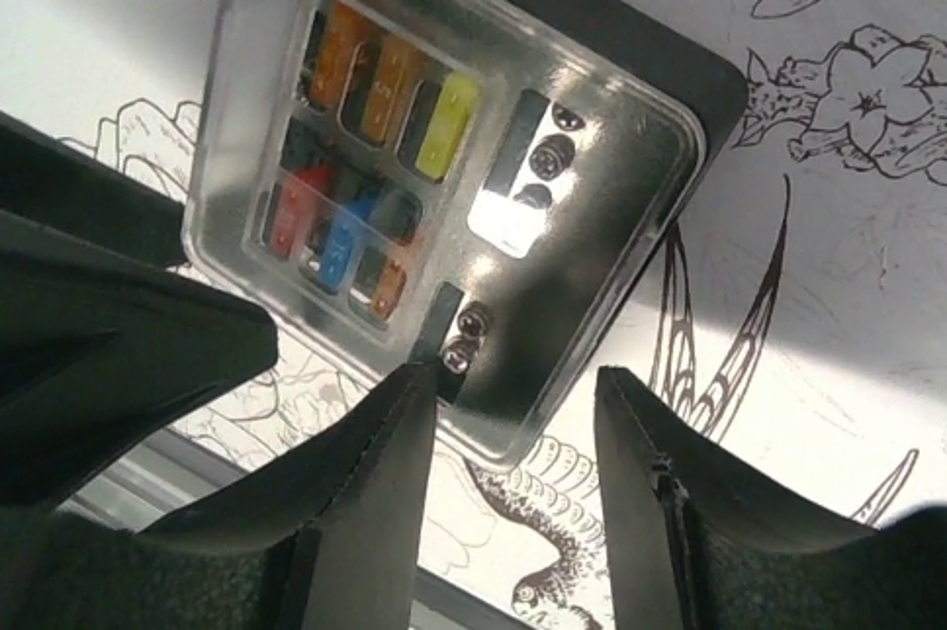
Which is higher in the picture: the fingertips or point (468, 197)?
point (468, 197)

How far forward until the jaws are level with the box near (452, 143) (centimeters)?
1.9 cm

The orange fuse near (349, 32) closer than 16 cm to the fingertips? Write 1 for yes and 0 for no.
1

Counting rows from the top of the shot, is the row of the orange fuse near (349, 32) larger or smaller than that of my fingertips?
smaller

